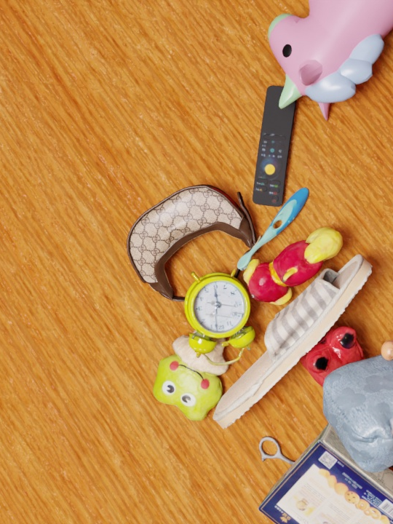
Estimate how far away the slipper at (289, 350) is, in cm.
79.7
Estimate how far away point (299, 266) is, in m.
0.769
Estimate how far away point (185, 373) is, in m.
0.836
